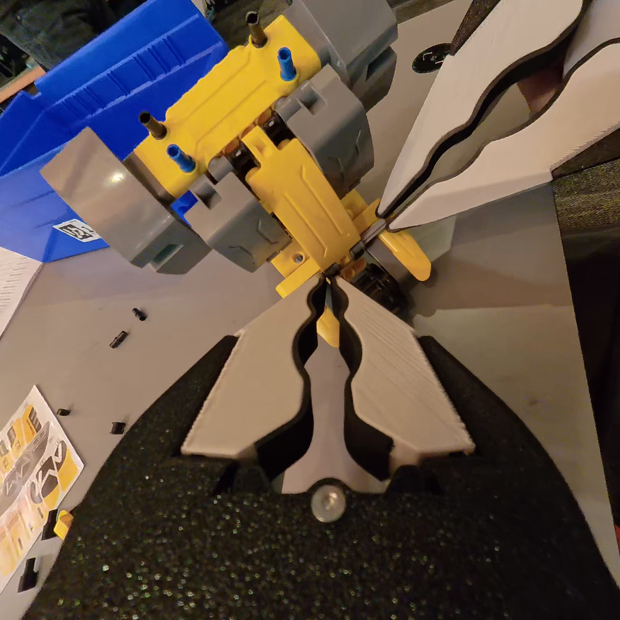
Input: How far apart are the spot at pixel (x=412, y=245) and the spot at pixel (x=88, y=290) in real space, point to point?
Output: The straight-line distance between the spot at pixel (x=412, y=245) and the spot at pixel (x=88, y=290) is 34 cm.
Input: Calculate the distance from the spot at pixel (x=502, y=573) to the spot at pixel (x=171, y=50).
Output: The Euclidean distance from the spot at pixel (x=502, y=573) to the spot at pixel (x=171, y=50) measures 46 cm.
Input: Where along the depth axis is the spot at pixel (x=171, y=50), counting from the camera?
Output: From the viewpoint of this photo, the spot at pixel (x=171, y=50) is 34 cm away.
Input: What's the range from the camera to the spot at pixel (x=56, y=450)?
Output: Seen from the camera, the spot at pixel (x=56, y=450) lies at a depth of 25 cm.
